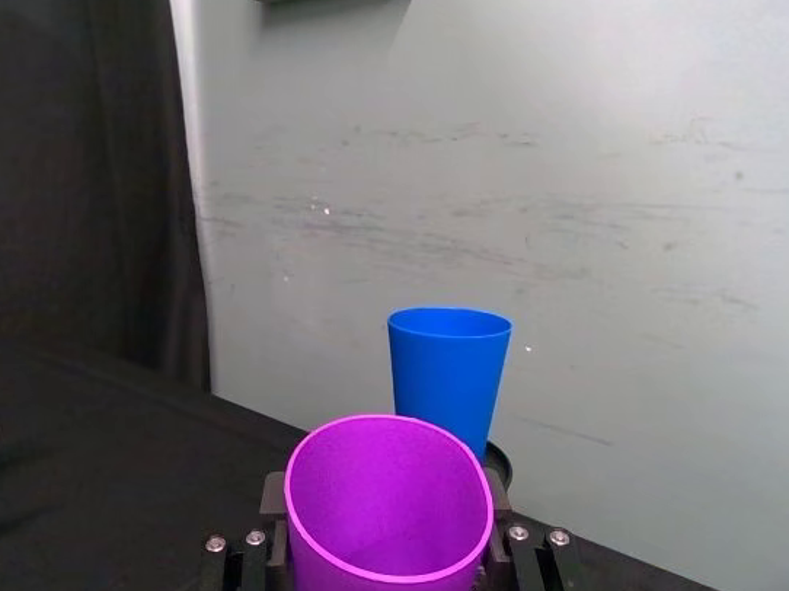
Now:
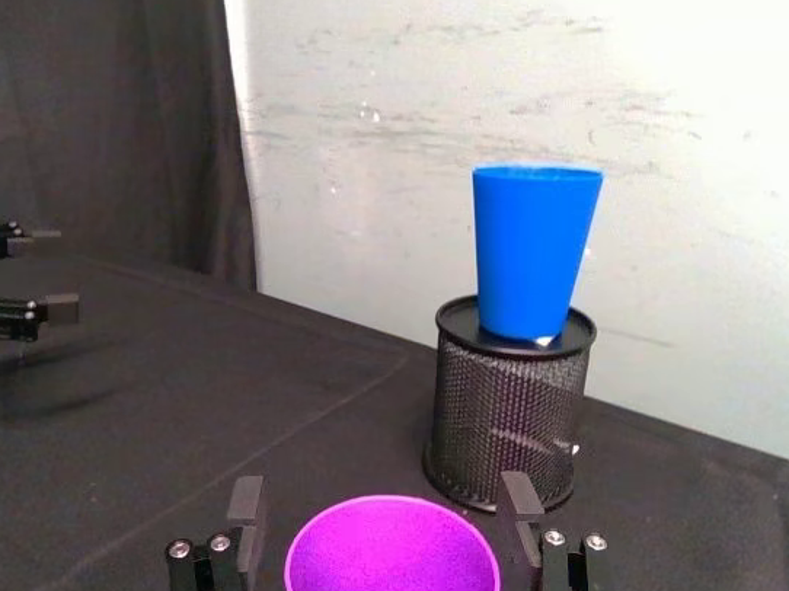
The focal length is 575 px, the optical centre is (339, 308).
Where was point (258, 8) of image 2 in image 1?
[215, 102]
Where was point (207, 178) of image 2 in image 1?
[161, 263]
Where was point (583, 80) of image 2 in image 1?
[517, 189]
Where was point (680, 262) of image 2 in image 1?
[615, 364]
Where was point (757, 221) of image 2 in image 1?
[682, 328]
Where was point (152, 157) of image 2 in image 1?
[104, 244]
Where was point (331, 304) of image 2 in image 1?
[283, 390]
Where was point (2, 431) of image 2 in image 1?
out of view
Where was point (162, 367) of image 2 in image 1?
[91, 483]
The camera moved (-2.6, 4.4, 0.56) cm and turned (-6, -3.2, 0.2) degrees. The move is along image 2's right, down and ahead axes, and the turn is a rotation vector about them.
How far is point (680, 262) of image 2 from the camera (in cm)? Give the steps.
Same point in image 1: (615, 364)
Lens distortion: small
With the camera's turn undone = (615, 364) rotated by (6, 3.2, -0.2) degrees = (654, 303)
Shift in y = 303 − 262 = 41 px
Pixels from centre = 303 − 308 = -5 px
Depth = (focal length × move down − pixels from centre × move ahead) / shift = (575 × 4.4 − (-5) × 0.56) / 41 = (2530 − (-2.8)) / 41 = 2532.8 / 41 = 61.8 cm
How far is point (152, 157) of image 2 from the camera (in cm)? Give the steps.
Same point in image 1: (104, 244)
Lens distortion: small
With the camera's turn undone = (104, 244) rotated by (6, 3.2, -0.2) degrees = (137, 185)
Shift in y = 185 − 157 = 28 px
Pixels from centre = 185 − 308 = -123 px
Depth = (focal length × move down − pixels from centre × move ahead) / shift = (575 × 4.4 − (-123) × 0.56) / 28 = (2530 − (-68.88)) / 28 = 2598.88 / 28 = 92.8 cm
